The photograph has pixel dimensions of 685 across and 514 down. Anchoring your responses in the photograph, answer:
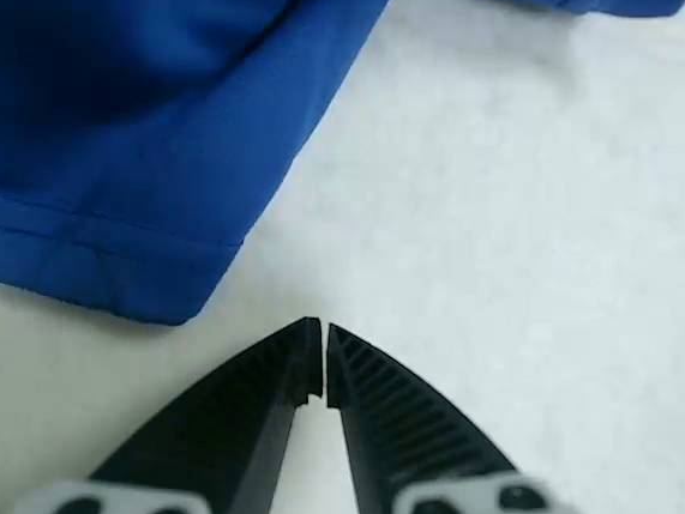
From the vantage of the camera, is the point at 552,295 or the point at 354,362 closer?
the point at 354,362

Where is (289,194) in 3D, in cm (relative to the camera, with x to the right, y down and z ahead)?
(-1.3, -1.5, 13.3)

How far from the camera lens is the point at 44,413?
12.5 centimetres

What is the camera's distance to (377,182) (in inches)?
5.29

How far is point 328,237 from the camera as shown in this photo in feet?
0.43

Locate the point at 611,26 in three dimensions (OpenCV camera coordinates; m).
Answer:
(0.071, -0.061, 0.143)

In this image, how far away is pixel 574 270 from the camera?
136mm

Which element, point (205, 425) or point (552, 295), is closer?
point (205, 425)

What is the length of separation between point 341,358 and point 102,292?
0.06 m

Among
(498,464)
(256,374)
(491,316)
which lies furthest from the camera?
(491,316)

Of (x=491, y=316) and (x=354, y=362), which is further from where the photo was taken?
(x=491, y=316)

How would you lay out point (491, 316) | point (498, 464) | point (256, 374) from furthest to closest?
point (491, 316) → point (256, 374) → point (498, 464)

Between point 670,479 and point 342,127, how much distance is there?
11.9 centimetres

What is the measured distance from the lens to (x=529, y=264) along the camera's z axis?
0.443ft

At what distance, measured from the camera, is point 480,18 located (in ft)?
0.46

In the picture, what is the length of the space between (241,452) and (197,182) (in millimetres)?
66

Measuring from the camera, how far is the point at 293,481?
0.415ft

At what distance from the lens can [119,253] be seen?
12.7cm

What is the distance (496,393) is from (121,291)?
0.302 ft

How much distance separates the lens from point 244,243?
131 mm

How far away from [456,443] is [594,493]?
65 millimetres

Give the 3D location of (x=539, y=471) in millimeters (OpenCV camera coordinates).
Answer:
(47, 52, 130)

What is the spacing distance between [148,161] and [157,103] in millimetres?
15
